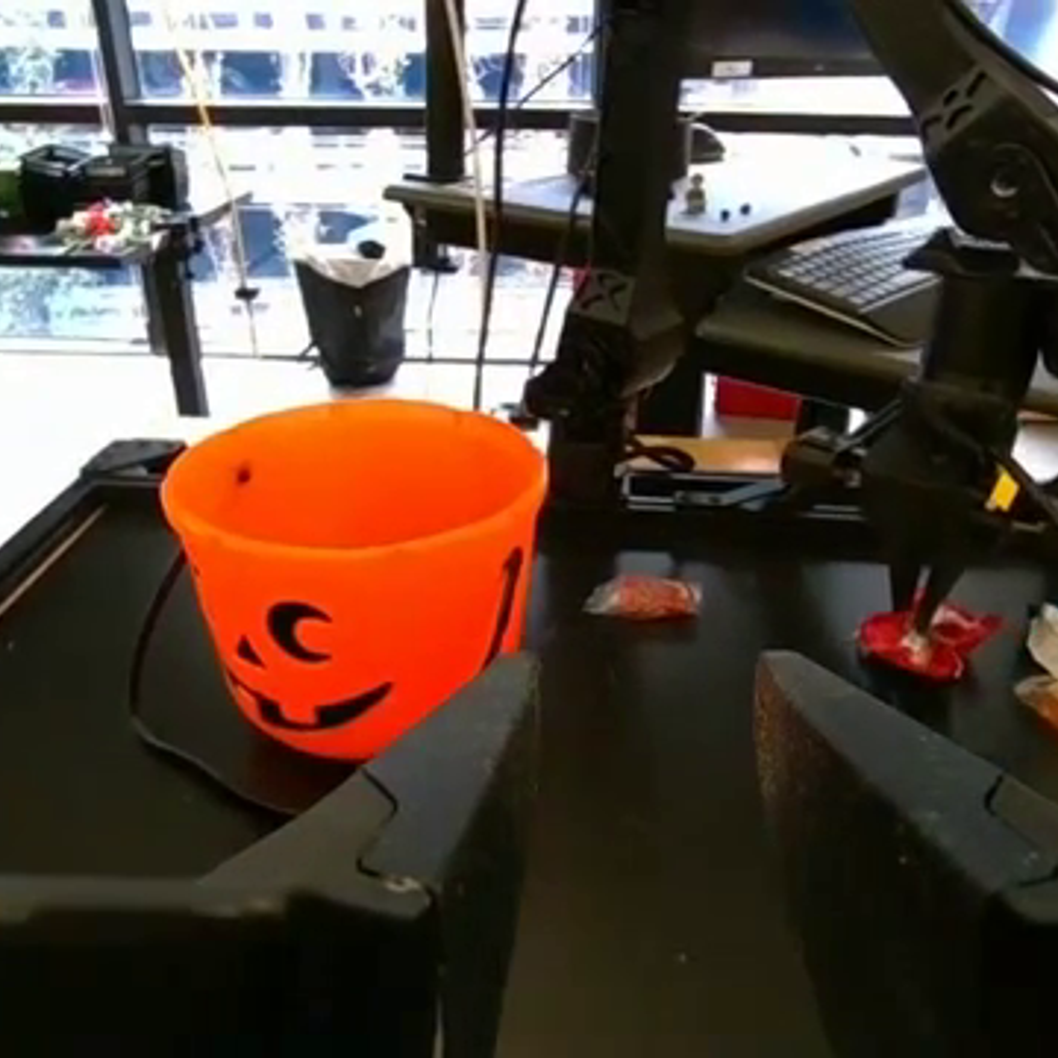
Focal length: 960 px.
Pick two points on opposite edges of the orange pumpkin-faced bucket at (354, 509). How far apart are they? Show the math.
Real size: about 15.6 cm
Edge pixels: (209, 625), (538, 506)
Size in the image = sqrt((538 - 209)^2 + (625 - 506)^2) = 350 px
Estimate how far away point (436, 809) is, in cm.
6.9
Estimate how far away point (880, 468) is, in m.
0.495
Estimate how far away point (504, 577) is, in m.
0.424
